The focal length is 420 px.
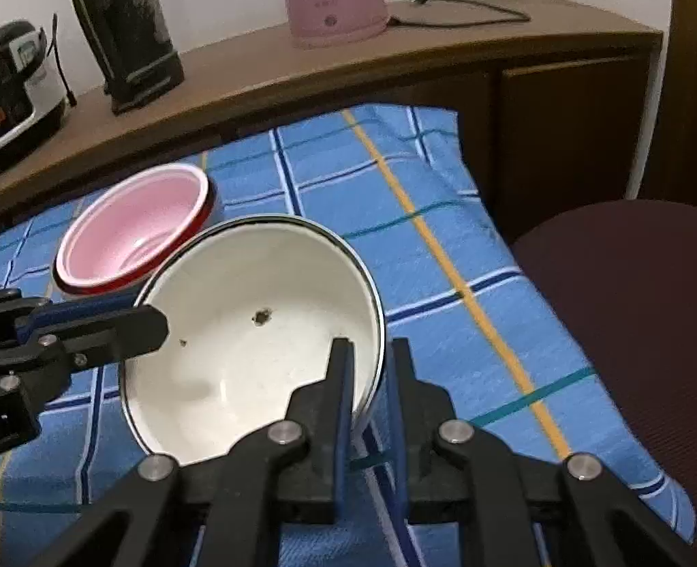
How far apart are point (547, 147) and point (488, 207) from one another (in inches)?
5.38

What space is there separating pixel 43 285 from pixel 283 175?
24.9 centimetres

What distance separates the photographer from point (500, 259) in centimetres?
24.9

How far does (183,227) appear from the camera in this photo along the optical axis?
0.696 feet

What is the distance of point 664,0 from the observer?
1.356 ft

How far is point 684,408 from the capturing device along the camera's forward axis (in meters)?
0.267

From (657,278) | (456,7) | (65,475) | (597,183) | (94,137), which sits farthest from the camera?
(597,183)

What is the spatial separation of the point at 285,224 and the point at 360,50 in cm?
39.5

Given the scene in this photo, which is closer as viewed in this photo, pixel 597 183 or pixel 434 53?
pixel 434 53

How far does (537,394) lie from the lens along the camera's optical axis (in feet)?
0.601

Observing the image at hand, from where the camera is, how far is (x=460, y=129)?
0.519m

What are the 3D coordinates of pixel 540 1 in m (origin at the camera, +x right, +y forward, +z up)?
(0.381, 0.624, 0.552)

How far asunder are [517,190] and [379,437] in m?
0.529

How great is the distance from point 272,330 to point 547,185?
23.21 inches

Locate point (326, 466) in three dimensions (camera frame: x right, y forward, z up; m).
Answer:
(-0.005, 0.075, -0.035)

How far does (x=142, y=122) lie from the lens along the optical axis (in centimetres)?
41.9

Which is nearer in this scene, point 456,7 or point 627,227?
point 627,227

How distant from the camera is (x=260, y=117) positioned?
17.52 inches

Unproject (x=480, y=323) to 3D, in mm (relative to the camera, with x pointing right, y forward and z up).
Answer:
(72, 220, -22)

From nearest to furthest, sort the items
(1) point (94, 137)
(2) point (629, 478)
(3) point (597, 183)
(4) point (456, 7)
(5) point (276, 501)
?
(5) point (276, 501) < (2) point (629, 478) < (1) point (94, 137) < (4) point (456, 7) < (3) point (597, 183)

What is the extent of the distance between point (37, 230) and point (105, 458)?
326 millimetres

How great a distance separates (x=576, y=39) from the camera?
0.452 metres

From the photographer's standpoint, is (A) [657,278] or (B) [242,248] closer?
(B) [242,248]
